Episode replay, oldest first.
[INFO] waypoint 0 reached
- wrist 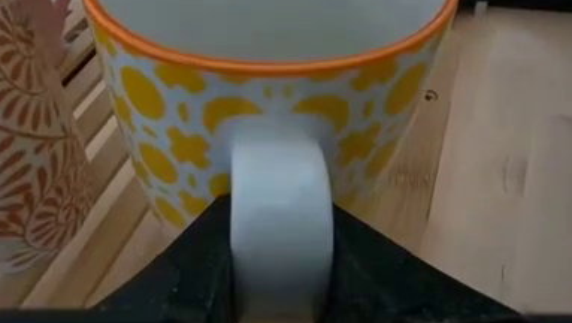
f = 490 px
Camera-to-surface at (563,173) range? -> 40.5 centimeters.
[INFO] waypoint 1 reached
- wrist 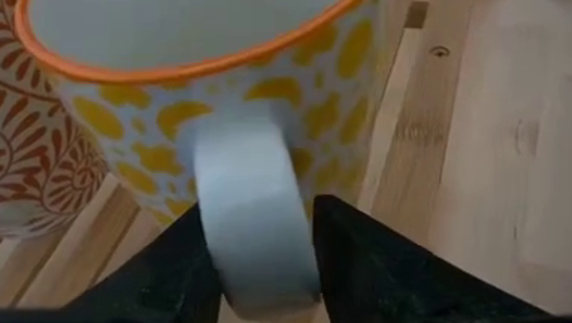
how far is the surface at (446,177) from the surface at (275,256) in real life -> 33.6 centimeters.
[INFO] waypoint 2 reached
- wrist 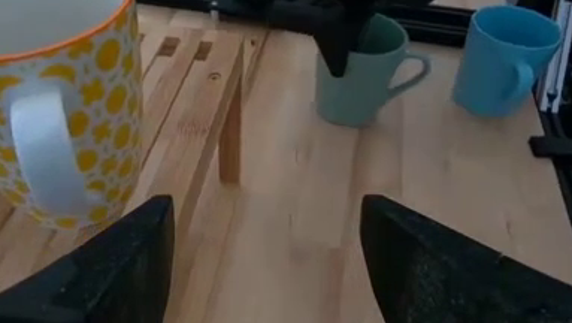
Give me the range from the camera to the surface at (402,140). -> 53.4 centimeters.
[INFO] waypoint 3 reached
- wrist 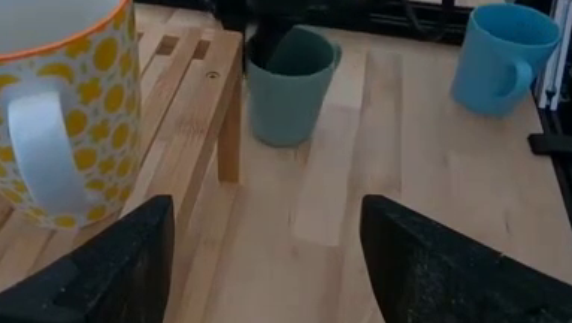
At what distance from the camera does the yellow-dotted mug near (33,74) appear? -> 14.8 centimeters.
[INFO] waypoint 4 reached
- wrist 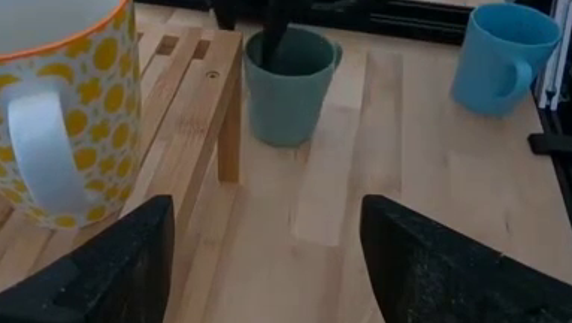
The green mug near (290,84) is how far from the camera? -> 43.8 centimeters.
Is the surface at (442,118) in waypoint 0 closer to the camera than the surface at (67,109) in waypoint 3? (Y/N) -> N.
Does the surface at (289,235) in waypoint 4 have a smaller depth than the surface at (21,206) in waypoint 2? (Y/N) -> N.
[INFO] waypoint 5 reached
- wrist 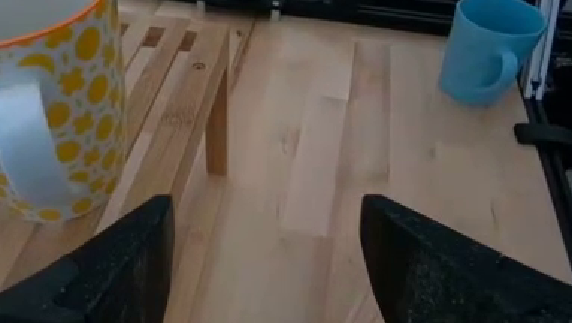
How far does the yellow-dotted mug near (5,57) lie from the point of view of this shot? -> 14.1 centimeters.
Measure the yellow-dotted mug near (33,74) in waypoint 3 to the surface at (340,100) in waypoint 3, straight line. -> 44.7 centimeters.
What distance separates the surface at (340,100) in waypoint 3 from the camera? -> 56.8 centimeters.
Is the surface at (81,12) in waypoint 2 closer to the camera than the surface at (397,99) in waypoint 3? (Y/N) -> Y.
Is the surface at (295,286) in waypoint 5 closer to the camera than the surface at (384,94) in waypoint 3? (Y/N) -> Y.
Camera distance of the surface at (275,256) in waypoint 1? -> 8.0 centimeters.
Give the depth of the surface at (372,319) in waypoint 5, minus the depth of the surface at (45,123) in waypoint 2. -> 23.9 centimeters.
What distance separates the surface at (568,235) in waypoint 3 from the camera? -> 46.7 centimeters.
